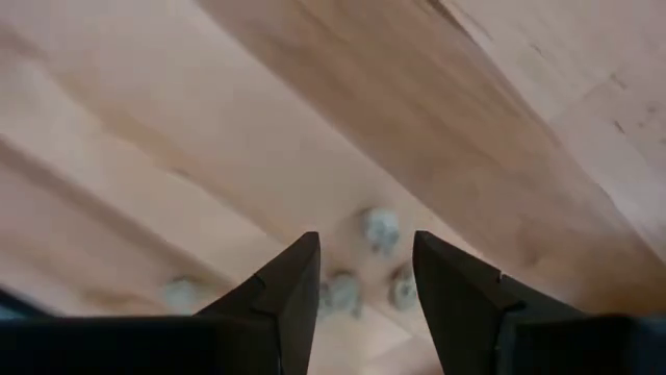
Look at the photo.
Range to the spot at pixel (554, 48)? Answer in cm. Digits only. 9
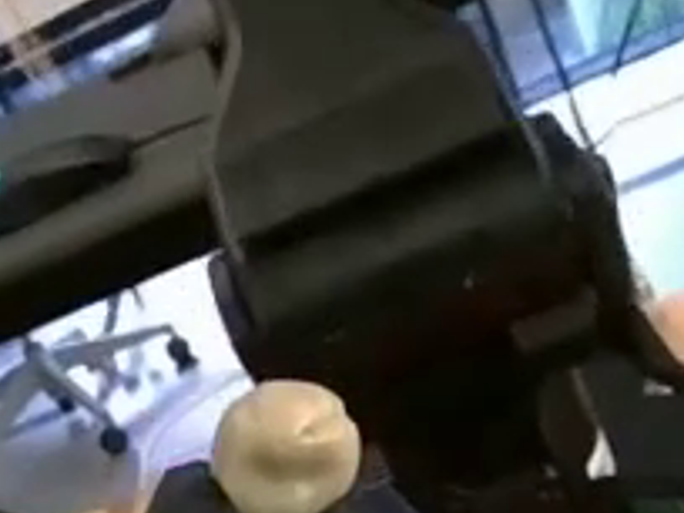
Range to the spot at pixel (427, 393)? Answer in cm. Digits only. 25
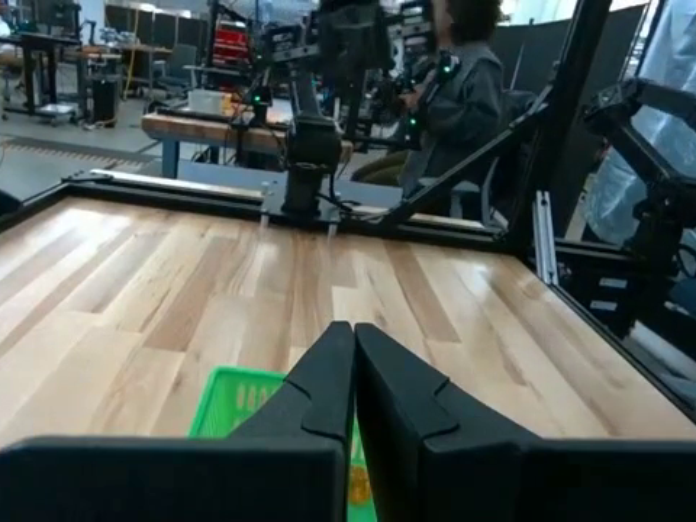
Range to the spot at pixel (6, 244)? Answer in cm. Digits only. 51
